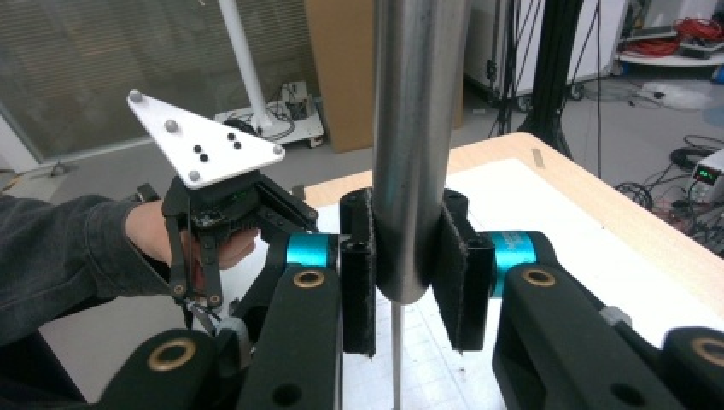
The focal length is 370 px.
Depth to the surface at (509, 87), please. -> ~1.25 m
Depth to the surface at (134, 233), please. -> ~0.31 m
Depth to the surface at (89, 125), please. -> ~2.35 m
